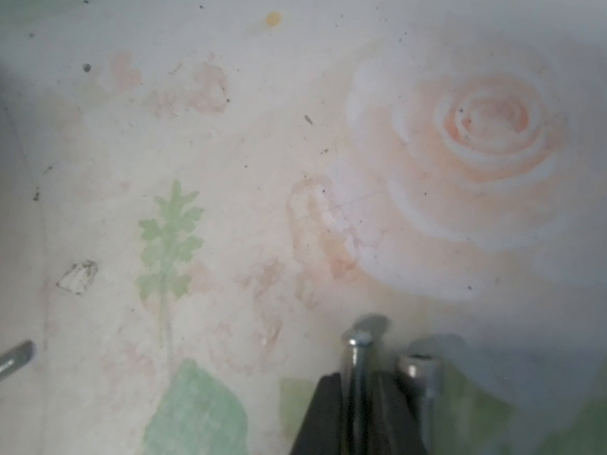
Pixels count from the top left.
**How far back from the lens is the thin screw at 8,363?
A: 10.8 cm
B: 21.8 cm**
A: 10.8 cm

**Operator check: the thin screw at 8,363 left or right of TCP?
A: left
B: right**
A: left

